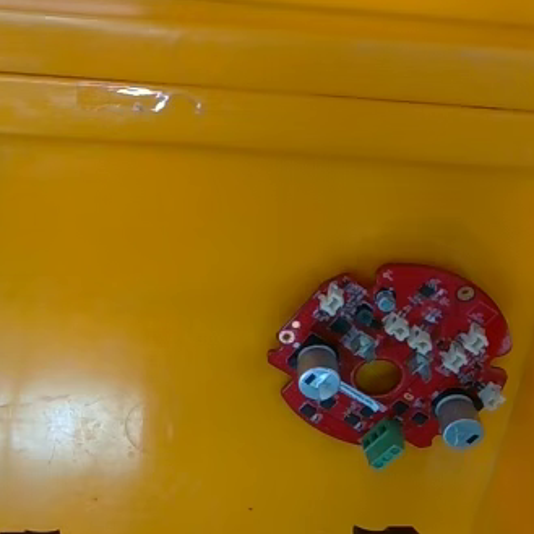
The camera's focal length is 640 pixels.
Determine whether the green block is wider than 4.1 centimetres.
no
